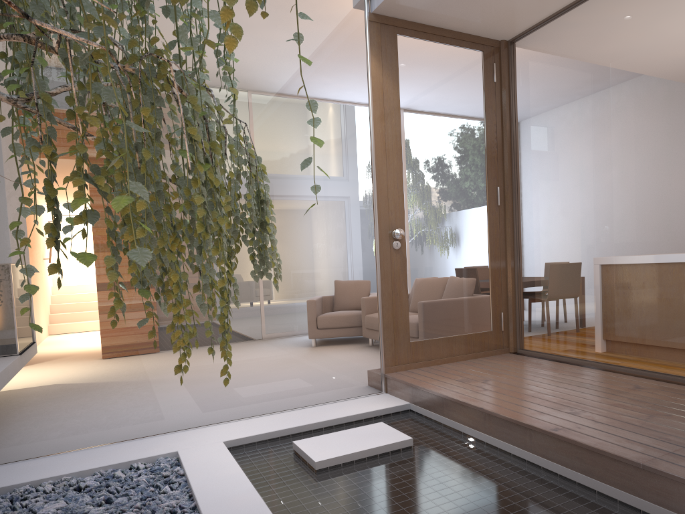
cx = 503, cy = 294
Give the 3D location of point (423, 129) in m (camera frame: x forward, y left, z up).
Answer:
(4.06, 0.58, 1.19)

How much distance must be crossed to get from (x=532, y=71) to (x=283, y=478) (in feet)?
10.5

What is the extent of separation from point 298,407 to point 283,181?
1.44 metres

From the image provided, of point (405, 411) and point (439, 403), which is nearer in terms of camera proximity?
point (439, 403)

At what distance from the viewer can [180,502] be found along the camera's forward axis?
2.29 m

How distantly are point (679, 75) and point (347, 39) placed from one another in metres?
2.15

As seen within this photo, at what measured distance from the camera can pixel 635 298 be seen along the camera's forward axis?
351cm

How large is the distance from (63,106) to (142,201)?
2.60 meters

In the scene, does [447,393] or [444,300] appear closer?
[447,393]

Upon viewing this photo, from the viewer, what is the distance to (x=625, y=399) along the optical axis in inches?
115

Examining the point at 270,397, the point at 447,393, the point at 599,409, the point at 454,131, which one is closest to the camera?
the point at 599,409

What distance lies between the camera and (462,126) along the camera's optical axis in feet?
13.9

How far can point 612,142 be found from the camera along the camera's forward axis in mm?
3583

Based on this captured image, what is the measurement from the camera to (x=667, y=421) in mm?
2521

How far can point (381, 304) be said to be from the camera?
390 centimetres

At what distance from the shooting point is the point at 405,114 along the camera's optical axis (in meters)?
3.98

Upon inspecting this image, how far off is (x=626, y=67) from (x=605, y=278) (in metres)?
1.31

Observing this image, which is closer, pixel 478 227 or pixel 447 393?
pixel 447 393

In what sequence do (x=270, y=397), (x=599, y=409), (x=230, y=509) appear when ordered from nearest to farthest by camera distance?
(x=230, y=509) < (x=599, y=409) < (x=270, y=397)

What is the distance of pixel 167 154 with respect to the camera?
10.4ft

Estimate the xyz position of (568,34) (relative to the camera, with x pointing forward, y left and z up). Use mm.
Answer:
(3848, -432, 1782)

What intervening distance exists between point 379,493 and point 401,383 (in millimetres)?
1414

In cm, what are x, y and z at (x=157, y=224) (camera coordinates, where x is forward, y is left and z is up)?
(117, 72, 15)
